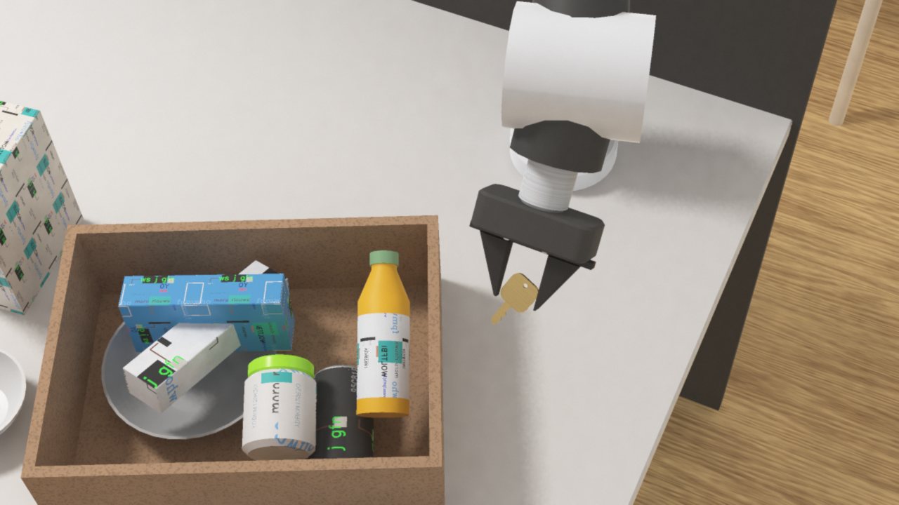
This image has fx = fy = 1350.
Compare the bottle at pixel [383, 341] with the key at pixel [516, 296]: which one is closer to the camera?
key
What is the distance between the camera and the jar at pixel [279, 409] (centimeters)? Number only.
132
Please compare the spot at pixel [838, 91] and the box at pixel [210, 304] and say which is nearer to the camera.
box at pixel [210, 304]
which is nearer, the spot at pixel [647, 251] or the spot at pixel [359, 445]
spot at pixel [359, 445]
Taking 90 centimeters as the threshold, is the spot at pixel [713, 295] beyond it from the camera?
Yes.
Depth of the spot at pixel [384, 331] from the viewer (centimeters)? Number only.
136
